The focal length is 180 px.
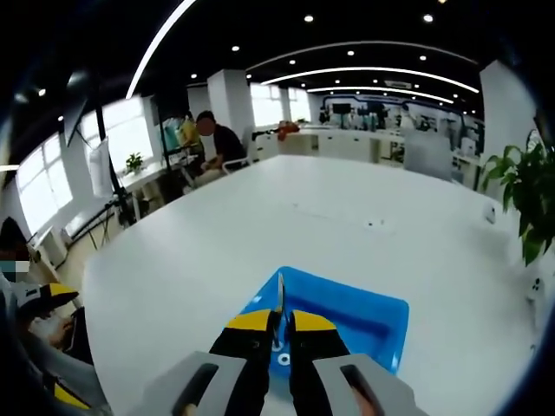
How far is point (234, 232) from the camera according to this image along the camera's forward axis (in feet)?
1.333

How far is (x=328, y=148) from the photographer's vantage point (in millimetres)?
2474

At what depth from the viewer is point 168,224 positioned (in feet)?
1.582

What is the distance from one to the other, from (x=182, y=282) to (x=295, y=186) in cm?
45.4

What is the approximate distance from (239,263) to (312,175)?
0.493 metres

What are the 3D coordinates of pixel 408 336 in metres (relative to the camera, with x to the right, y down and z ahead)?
(0.164, 0.148, 0.155)

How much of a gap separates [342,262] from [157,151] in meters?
4.530

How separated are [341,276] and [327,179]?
0.439 meters

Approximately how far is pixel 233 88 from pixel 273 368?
439.7 cm

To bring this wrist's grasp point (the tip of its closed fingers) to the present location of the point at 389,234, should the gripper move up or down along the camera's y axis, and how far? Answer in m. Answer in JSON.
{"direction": "up", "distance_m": 0.033}

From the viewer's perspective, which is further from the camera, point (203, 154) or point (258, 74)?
point (258, 74)

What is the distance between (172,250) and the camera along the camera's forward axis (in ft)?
1.220

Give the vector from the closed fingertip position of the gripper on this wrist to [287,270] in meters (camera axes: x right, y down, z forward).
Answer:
(0.005, 0.001, 0.098)

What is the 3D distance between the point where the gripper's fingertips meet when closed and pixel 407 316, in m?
0.133

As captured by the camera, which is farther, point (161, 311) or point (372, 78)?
point (372, 78)

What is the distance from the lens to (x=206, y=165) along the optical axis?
2.004 meters

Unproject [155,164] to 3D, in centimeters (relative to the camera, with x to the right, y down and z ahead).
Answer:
(-193.4, -88.4, 227.7)

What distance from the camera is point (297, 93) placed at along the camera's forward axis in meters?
5.249

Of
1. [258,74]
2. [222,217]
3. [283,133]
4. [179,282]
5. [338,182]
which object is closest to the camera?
[179,282]

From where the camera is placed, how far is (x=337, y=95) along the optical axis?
4.826 metres

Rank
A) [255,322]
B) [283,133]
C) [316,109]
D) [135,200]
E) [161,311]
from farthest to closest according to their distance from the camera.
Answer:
[316,109] → [283,133] → [135,200] → [161,311] → [255,322]

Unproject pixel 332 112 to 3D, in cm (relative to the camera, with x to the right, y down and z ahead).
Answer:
(156.0, -323.2, 459.4)

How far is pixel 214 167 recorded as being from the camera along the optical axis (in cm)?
183.4

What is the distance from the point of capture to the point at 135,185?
145.1cm

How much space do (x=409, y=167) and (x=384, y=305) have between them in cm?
138.8

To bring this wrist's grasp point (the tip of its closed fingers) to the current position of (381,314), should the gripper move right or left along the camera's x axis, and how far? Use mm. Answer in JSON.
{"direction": "right", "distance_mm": 116}

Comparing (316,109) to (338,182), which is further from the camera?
(316,109)
